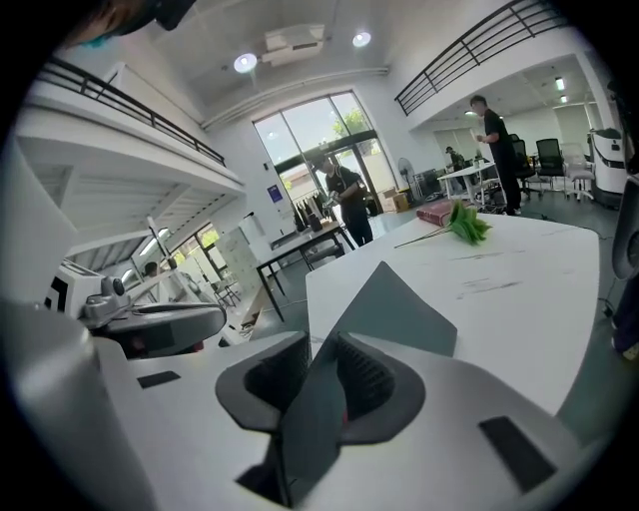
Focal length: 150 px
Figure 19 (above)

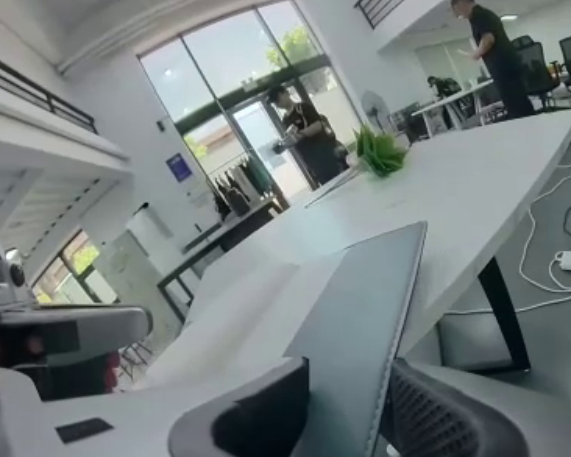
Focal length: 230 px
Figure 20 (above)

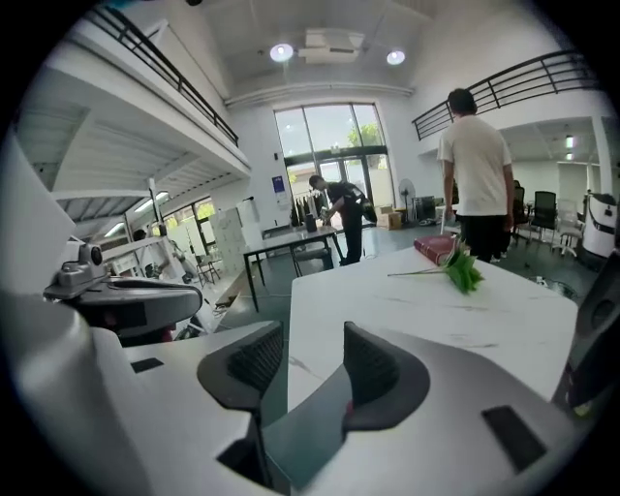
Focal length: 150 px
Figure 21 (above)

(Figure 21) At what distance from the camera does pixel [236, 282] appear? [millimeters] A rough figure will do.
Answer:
3116
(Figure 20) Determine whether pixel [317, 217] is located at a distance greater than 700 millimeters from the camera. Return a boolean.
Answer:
False
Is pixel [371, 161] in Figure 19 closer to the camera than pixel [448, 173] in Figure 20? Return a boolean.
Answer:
False
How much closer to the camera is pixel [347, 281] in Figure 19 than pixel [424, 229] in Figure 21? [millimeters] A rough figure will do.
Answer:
2978
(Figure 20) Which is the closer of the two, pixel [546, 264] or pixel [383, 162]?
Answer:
pixel [383, 162]
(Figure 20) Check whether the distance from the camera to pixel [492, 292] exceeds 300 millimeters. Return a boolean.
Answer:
True
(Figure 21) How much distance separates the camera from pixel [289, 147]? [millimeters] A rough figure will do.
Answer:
3777
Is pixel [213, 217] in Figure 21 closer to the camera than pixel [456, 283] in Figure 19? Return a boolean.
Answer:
False
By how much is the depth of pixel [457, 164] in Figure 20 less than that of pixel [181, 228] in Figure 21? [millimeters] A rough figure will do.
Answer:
3512
